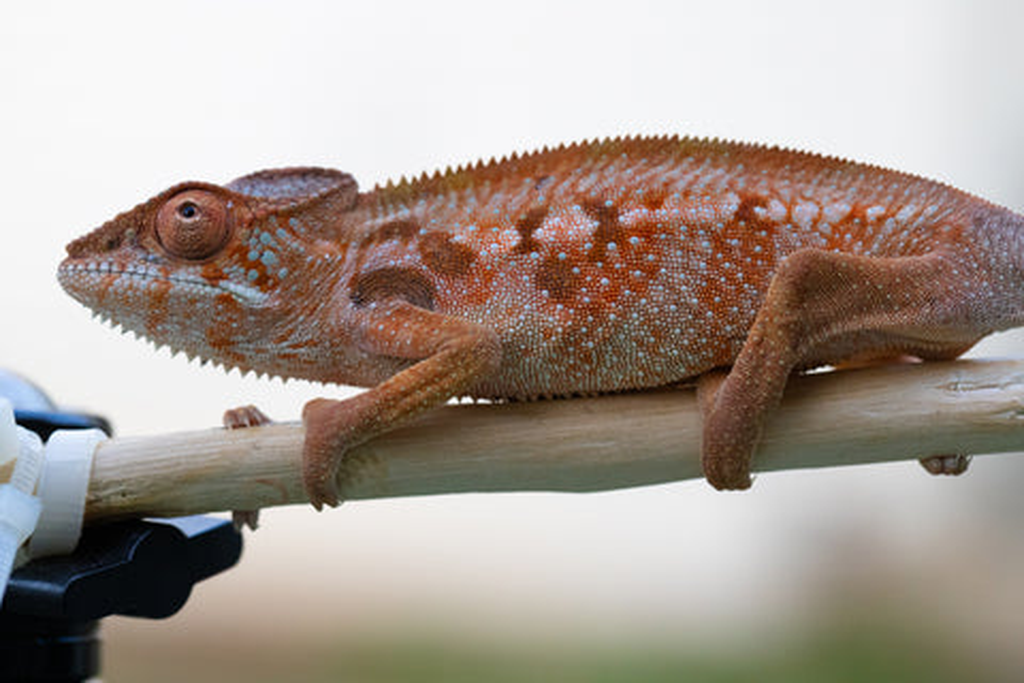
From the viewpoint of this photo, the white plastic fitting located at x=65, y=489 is 23.5 centimeters away.
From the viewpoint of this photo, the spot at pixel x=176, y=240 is 24.2 centimeters away.
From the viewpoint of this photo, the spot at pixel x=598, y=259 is 24.2 centimeters away.
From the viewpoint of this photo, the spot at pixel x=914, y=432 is 23.0 centimeters away.
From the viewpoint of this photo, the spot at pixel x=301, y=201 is 25.0 centimeters away.
